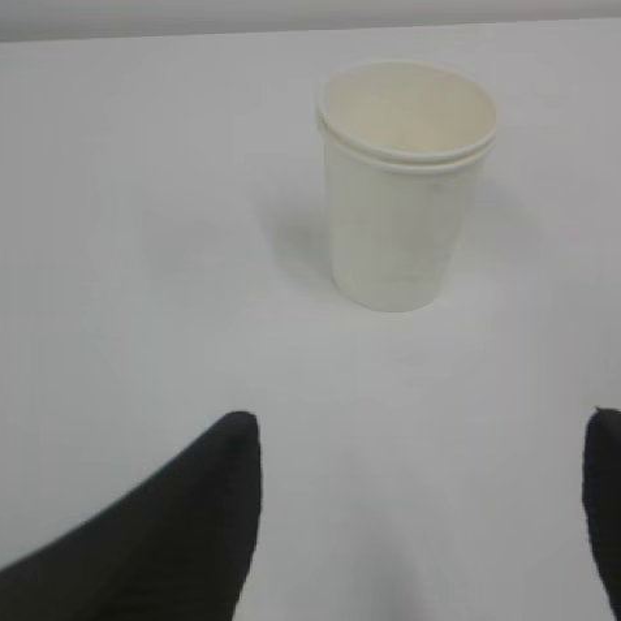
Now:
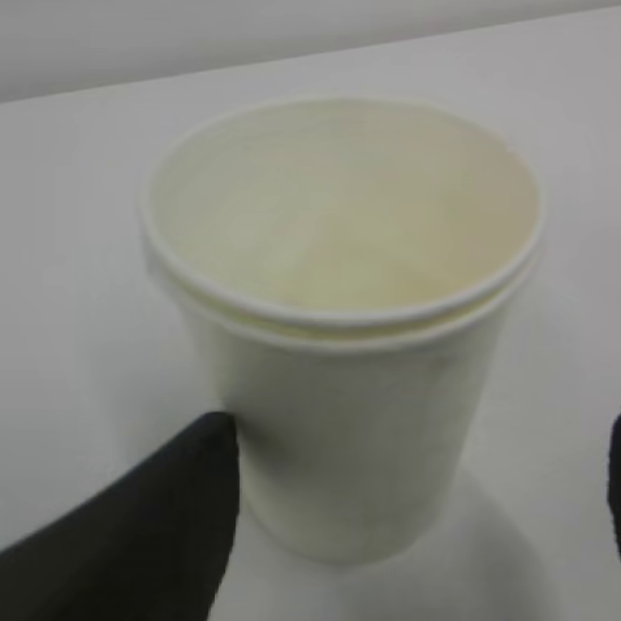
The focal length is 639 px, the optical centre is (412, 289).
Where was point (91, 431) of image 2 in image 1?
[255, 229]
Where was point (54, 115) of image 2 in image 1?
[227, 47]
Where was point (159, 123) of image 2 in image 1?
[296, 63]
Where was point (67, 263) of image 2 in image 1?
[239, 143]
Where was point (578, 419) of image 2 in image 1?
[527, 272]
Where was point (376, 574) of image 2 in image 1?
[396, 314]
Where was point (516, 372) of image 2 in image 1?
[498, 244]
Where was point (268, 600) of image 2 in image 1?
[341, 313]
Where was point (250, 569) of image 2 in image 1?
[333, 300]
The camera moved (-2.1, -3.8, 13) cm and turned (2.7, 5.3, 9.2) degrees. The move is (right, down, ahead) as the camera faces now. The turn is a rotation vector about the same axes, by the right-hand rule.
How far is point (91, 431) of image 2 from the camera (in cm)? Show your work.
Match in image 1: (255, 229)
Lens distortion: small
Without the rotation = (255, 229) rotated by (-2.7, -5.3, -9.2) degrees = (186, 289)
Disparity in y = 289 - 431 = -142 px
Pixels from centre = 289 - 289 = 0 px
Depth = (focal length × move down - pixels from centre × move ahead) / disparity = (639 × (-3.8) - 0 × 13) / (-142) = (-2428.2 - 0) / (-142) = -2428.2 / (-142) = 17.1 cm
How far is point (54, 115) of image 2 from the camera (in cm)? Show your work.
Match in image 1: (227, 47)
Lens distortion: small
Without the rotation = (227, 47) rotated by (-2.7, -5.3, -9.2) degrees = (130, 111)
Disparity in x = 130 - 54 = 76 px
Pixels from centre = 130 - 412 = -282 px
Depth = (focal length × move right - pixels from centre × move ahead) / disparity = (639 × (-2.1) - (-282) × 13) / 76 = (-1341.9 - (-3666)) / 76 = 2324.1 / 76 = 30.6 cm
